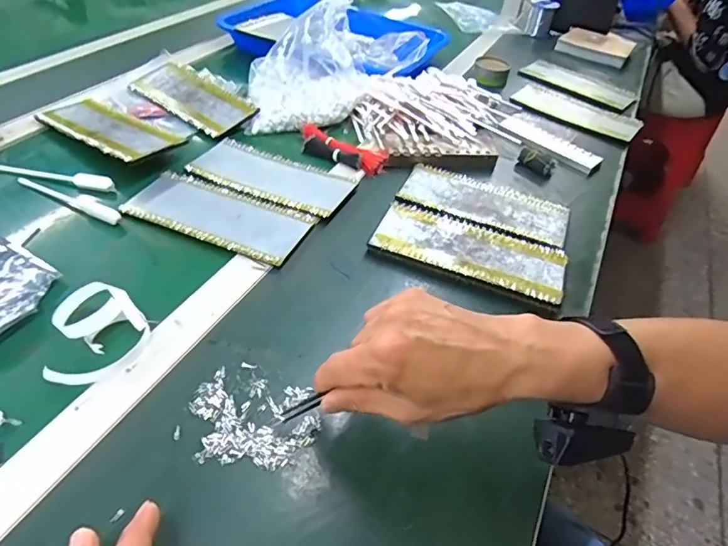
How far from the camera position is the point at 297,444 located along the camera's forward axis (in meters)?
0.36

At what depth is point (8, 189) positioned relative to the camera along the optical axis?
543mm

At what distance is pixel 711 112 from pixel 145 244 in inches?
70.51

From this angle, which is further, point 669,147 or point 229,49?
point 669,147

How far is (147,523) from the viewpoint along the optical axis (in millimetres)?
284

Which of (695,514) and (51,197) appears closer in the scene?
(51,197)

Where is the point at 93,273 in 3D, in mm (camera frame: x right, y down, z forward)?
(-257, 1, 468)

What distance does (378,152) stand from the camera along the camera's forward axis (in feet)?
2.15

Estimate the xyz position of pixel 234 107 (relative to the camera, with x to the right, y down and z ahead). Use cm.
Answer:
(-18.1, -23.1, 68.7)

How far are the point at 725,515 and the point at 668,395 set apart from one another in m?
1.15

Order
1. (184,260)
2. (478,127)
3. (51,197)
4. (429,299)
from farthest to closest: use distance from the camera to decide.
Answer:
(478,127) → (51,197) → (184,260) → (429,299)

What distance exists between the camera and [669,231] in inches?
75.43

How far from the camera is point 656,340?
0.34 metres

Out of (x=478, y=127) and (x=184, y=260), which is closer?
(x=184, y=260)

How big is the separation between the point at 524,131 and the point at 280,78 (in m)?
0.37

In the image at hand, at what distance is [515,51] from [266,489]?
100.1cm

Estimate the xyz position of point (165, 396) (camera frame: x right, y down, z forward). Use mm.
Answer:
(-155, 96, 386)

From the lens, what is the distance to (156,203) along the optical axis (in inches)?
21.68

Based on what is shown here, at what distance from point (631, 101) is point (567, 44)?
224mm

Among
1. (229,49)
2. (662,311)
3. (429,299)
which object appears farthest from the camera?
(662,311)

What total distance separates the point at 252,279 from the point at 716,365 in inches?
14.94

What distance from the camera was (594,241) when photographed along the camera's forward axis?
57.8cm

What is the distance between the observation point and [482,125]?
0.71 m
